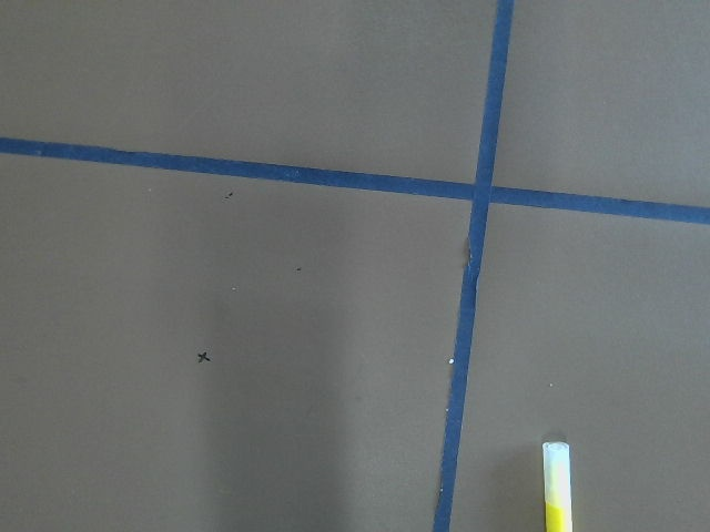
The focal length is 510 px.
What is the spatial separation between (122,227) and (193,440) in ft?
0.48

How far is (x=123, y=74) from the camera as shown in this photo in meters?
0.33

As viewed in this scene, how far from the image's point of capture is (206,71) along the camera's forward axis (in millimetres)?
322

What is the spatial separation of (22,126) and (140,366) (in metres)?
0.17

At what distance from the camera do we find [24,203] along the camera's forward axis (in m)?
0.33

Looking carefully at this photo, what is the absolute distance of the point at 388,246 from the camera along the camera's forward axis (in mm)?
322

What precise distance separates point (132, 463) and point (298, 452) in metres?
0.11

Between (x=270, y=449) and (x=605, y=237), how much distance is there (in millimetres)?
249

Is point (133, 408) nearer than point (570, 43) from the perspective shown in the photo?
No

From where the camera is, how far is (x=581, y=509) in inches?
12.74

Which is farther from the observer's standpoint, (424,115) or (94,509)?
(94,509)

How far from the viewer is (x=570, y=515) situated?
1.059 feet

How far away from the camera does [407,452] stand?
12.89 inches

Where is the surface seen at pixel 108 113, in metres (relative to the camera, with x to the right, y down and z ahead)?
(-0.158, -0.096, 0.326)

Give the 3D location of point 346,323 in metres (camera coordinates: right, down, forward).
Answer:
(-0.006, 0.037, 0.325)

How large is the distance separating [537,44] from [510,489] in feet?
0.91

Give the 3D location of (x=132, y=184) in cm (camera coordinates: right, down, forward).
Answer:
(-14.3, -5.1, 32.8)

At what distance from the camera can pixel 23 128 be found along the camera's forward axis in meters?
0.33

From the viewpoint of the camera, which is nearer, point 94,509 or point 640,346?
point 640,346

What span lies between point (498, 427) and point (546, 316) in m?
0.08

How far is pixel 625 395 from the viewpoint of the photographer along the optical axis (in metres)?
0.32
